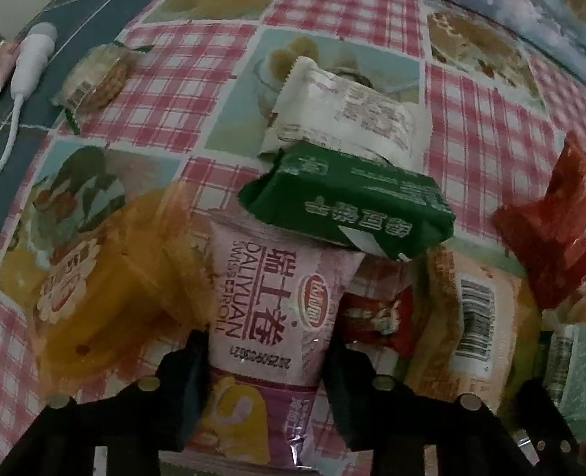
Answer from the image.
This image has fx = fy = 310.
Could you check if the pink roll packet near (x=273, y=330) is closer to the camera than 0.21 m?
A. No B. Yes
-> B
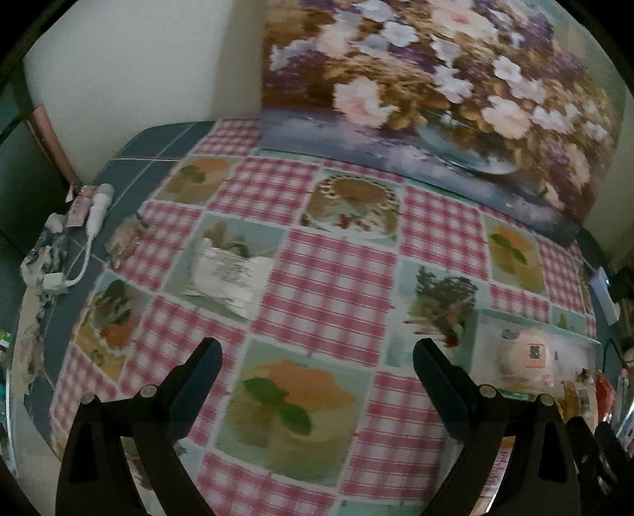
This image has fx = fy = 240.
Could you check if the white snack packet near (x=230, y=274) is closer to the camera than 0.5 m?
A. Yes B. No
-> A
